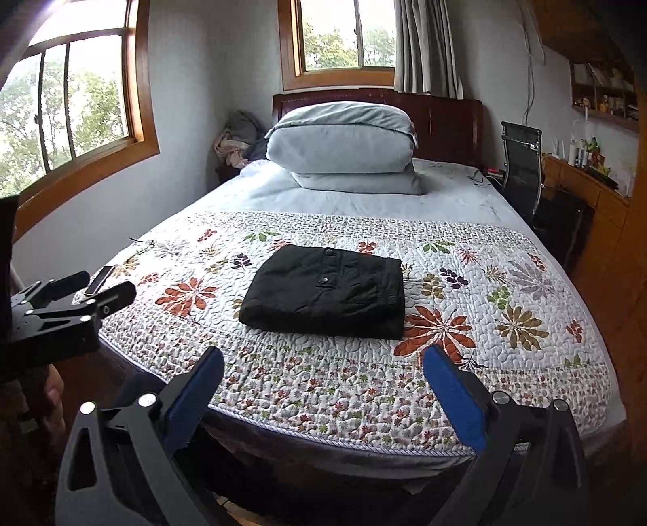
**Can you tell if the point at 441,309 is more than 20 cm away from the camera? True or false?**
True

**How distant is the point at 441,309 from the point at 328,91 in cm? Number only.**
203.2

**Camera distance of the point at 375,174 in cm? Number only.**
108.9

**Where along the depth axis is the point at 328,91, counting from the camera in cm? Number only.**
168.9

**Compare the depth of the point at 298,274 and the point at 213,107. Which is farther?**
point at 213,107

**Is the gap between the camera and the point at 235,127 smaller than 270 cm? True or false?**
True

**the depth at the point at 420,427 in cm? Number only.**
30.9

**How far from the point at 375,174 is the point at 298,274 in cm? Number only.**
78.7

